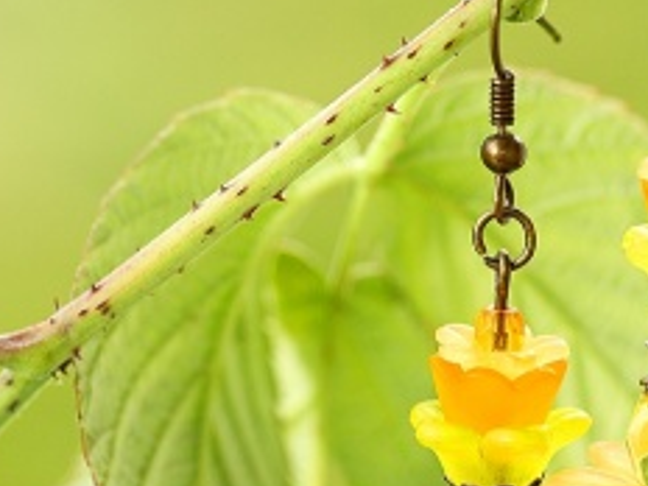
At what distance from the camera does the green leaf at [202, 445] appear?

238mm.

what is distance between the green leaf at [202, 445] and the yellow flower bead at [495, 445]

37mm.

